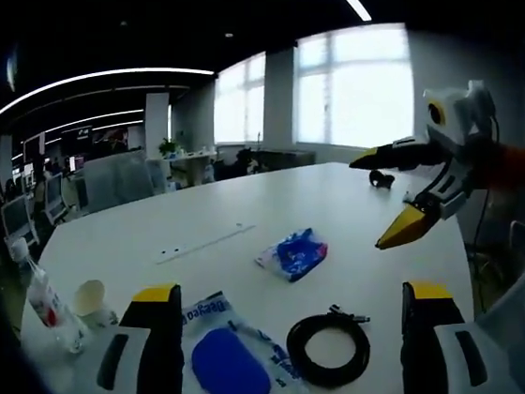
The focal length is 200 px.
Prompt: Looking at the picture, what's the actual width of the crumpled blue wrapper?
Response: 7.9 cm

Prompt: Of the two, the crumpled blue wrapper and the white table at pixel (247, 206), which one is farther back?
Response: the white table

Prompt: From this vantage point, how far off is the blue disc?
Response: 16.3 cm

